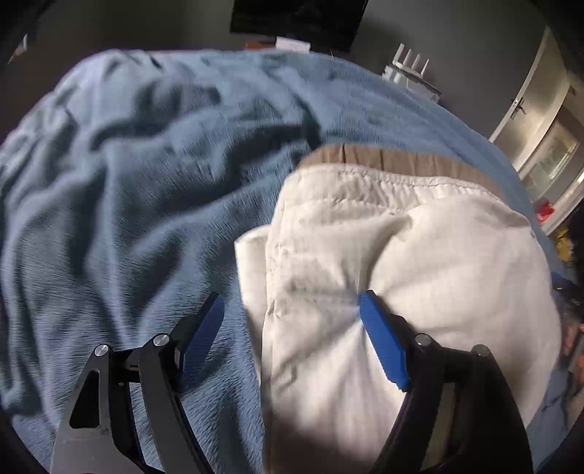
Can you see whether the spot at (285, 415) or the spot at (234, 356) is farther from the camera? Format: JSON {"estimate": "spot at (234, 356)"}
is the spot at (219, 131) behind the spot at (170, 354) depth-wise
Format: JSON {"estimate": true}
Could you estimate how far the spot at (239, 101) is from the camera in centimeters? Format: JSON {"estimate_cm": 23.7}
